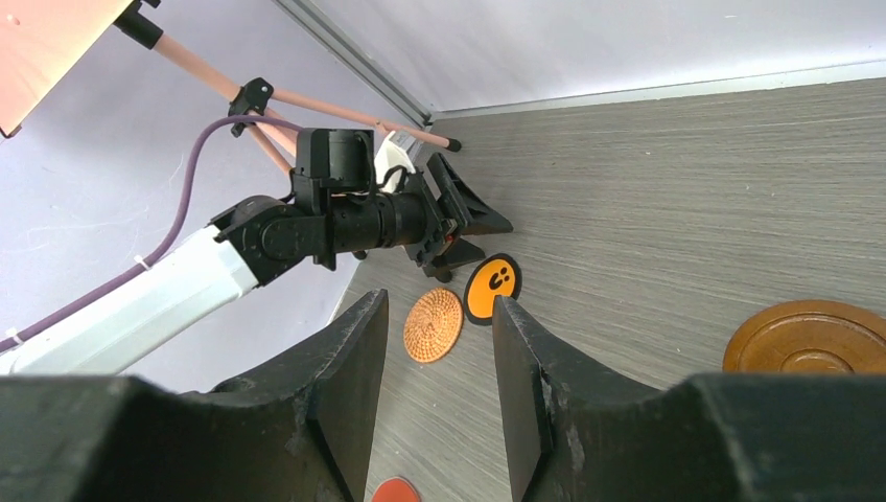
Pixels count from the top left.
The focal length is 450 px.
Input: find the forward offset of the black-and-orange smiley coaster at pixel x=496, y=277 from the fingertips along the gripper's axis
A. 46 centimeters B. 24 centimeters
Output: B
Input: How far apart sideways are the gripper tips and the woven wicker coaster at pixel x=435, y=319, and in what direction in centimetres? No need to be exact.
Output: Left 1 centimeter.
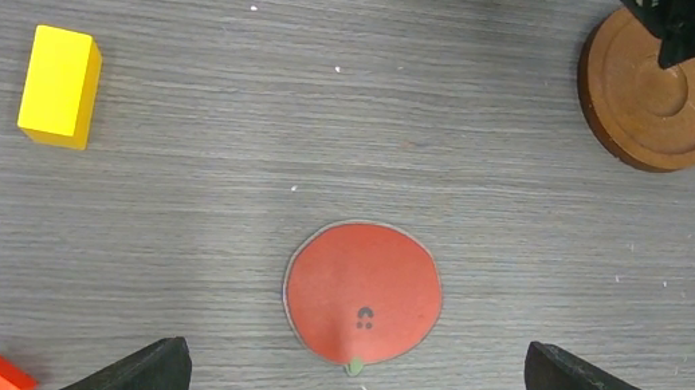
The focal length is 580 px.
Input: find the forward offset of the small yellow block from the fingertips along the gripper's axis
A. 48 centimeters B. 15 centimeters C. 86 centimeters D. 27 centimeters
Output: B
Input: How far apart sideways are the gripper tips and the small yellow block, and in what direction?
A. left 14 centimeters B. right 14 centimeters
Output: A
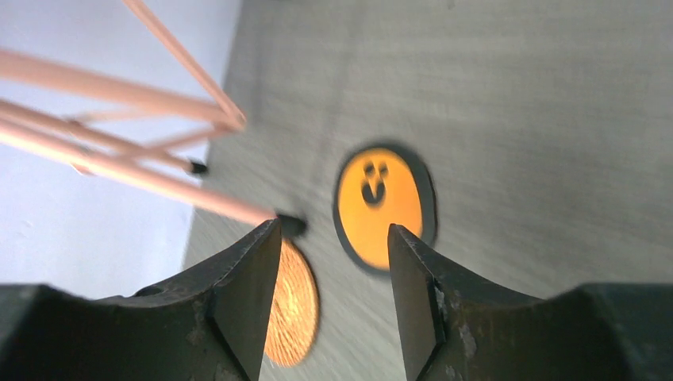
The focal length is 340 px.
Input: find the forward offset of the black-and-orange coaster at pixel x=384, y=190 from the fingertips along the gripper's axis
A. 6 centimeters B. 3 centimeters
Output: A
Input: How far apart sideways are the gripper tips and the black-and-orange coaster at pixel x=384, y=190, and in what direction?
A. left 3 centimeters B. right 3 centimeters
Output: B
